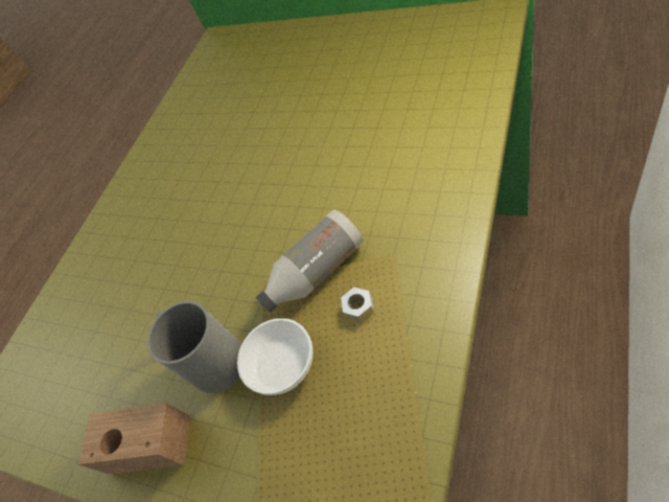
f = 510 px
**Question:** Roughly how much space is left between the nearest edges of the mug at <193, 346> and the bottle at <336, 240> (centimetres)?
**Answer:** 5.7 cm

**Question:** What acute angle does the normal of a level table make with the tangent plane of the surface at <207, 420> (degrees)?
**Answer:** 90°

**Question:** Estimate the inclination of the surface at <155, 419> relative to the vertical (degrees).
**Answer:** 90°

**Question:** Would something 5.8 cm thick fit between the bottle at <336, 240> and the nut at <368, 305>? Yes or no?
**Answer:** No

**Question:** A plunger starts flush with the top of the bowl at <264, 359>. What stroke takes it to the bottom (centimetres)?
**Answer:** 2.6 cm

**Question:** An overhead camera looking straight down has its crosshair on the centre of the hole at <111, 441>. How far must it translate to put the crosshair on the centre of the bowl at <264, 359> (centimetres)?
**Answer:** 22.2 cm

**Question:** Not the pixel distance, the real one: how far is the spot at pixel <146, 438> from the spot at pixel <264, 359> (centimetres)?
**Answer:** 17.1 cm

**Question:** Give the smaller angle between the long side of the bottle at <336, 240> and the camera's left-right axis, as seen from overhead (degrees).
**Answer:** 42°

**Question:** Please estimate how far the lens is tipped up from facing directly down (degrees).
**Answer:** 38°

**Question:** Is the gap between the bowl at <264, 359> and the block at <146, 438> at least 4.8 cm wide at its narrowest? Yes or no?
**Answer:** Yes

